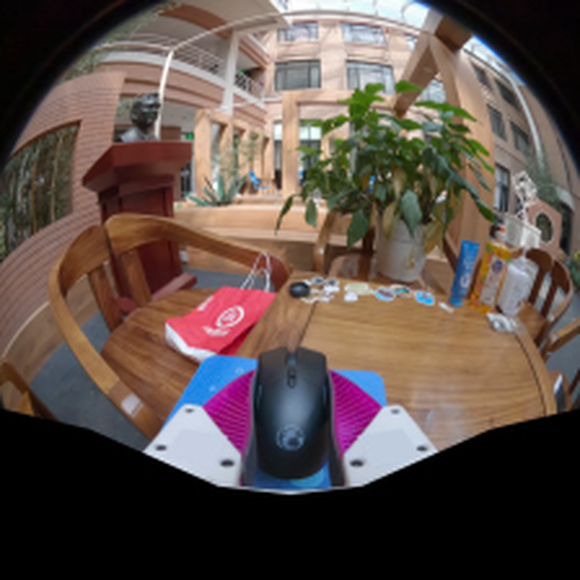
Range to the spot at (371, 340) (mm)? 353 mm
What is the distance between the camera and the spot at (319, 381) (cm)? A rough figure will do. 13 cm
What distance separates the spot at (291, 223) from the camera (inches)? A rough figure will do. 76 in
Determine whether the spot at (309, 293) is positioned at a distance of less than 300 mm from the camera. no
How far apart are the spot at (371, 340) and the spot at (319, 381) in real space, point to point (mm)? 252 mm
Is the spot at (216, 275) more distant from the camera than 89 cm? yes
